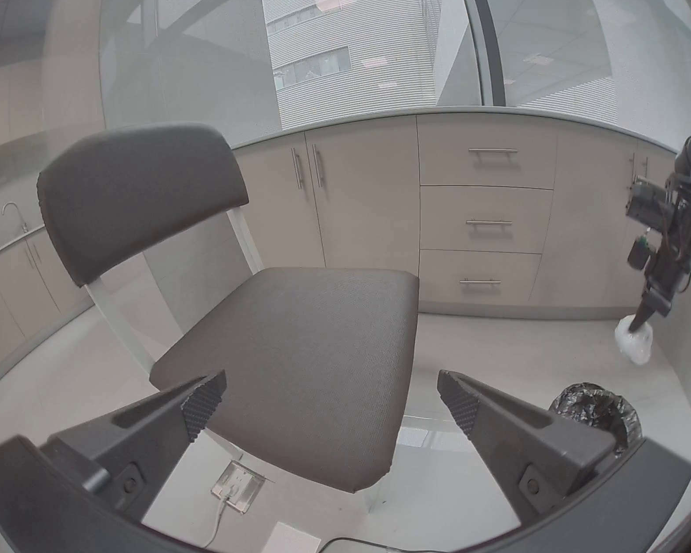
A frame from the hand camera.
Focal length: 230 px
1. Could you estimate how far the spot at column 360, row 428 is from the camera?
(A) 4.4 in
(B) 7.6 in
B
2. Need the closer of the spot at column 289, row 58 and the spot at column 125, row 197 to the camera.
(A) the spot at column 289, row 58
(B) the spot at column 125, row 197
B
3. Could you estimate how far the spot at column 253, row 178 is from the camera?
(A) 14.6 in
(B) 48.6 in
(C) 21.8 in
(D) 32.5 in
D
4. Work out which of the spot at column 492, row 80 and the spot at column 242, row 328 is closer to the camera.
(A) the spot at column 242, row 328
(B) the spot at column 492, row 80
A
